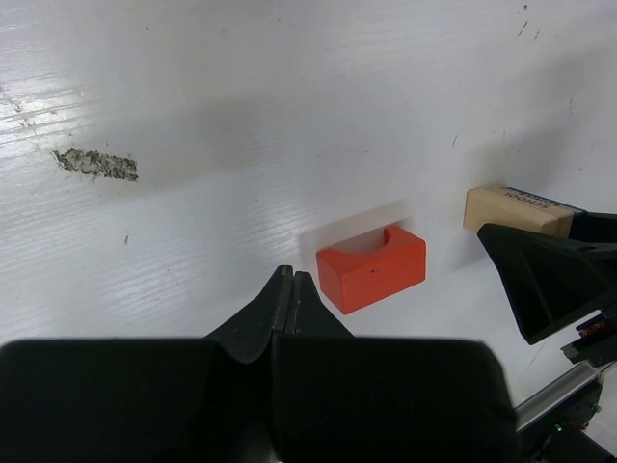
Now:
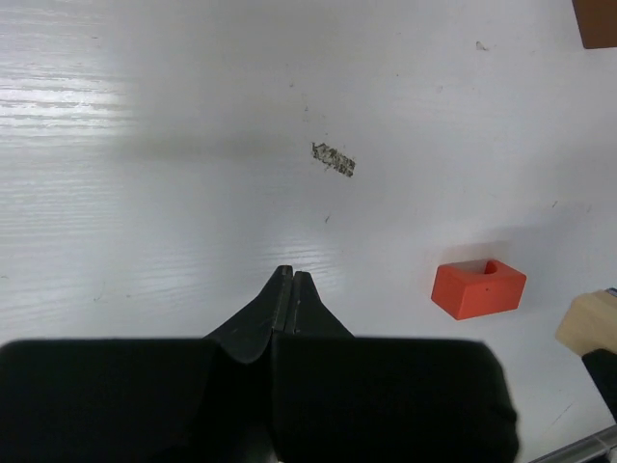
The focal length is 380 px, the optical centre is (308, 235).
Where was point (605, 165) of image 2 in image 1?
[511, 76]
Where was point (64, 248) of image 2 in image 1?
out of view
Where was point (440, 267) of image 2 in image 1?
[318, 253]
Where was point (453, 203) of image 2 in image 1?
[307, 174]
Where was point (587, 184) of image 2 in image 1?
[493, 105]
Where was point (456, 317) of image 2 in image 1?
[343, 311]
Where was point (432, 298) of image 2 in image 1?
[321, 290]
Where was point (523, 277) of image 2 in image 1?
[423, 243]
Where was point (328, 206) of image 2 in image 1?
[119, 225]
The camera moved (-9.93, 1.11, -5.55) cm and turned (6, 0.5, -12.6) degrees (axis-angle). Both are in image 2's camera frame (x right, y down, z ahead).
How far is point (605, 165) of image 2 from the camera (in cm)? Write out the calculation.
Match in image 1: (511, 76)
Lens distortion: small
Corrected for the turn = (511, 76) rotated by (-6, -0.5, 12.6) degrees = (525, 167)
Parallax in x = 525 - 605 = -80 px
Pixels from centre = 525 - 308 = 217 px
Depth = (focal length * move right - pixels from centre * move ahead) / parallax = (380 * (-9.93) - 217 * (-5.55)) / (-80) = (-3773.4 - (-1204.35)) / (-80) = -2569.05 / (-80) = 32.1 cm
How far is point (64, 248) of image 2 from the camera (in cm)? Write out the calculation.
Match in image 1: out of view, so can't triangulate
Estimated depth: about 18.3 cm
